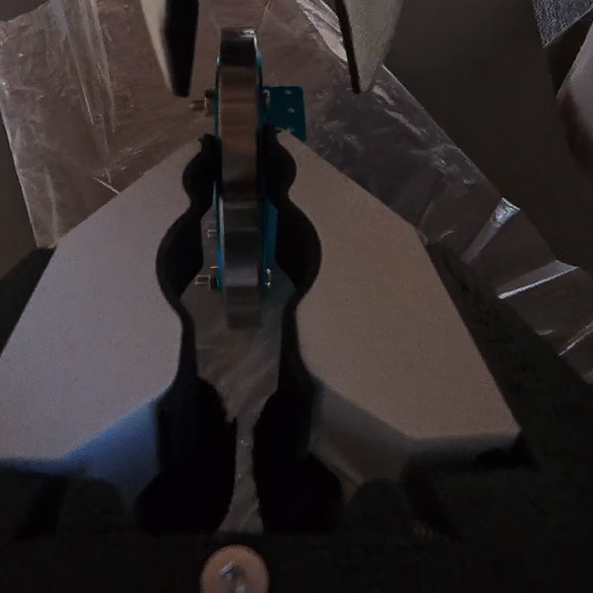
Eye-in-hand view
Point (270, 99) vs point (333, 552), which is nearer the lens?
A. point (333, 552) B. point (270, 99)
A. point (333, 552)
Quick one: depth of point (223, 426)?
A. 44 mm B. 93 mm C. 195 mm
C. 195 mm
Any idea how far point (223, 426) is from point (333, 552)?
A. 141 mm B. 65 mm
A. 141 mm
